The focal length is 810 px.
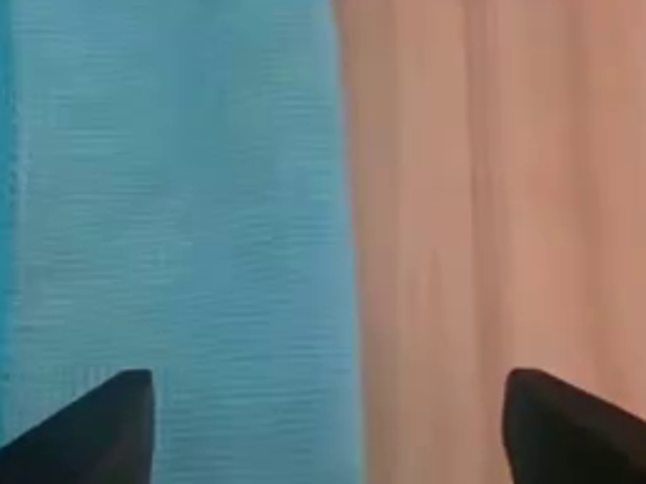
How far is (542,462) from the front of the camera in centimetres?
9.7

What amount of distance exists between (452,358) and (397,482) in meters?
0.024

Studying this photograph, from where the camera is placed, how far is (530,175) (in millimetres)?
152

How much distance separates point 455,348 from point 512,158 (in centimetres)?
3.7

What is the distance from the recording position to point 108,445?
0.262 ft

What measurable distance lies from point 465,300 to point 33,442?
8.9cm

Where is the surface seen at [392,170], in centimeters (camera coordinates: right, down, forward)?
(1.3, -1.3, 15.3)

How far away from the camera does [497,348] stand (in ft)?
0.479

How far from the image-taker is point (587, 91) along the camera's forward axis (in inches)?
6.13

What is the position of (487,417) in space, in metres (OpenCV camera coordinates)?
(0.029, 0.031, 0.143)

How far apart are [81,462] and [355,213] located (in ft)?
0.281

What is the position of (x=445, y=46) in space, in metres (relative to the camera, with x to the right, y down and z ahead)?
(0.023, -0.037, 0.158)

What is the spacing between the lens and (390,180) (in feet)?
0.499

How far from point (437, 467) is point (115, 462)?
0.074 metres

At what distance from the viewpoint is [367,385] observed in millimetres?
144

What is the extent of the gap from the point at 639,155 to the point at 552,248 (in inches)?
0.94

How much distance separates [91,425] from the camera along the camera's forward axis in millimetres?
84

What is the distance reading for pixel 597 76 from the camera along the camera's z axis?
6.15 inches
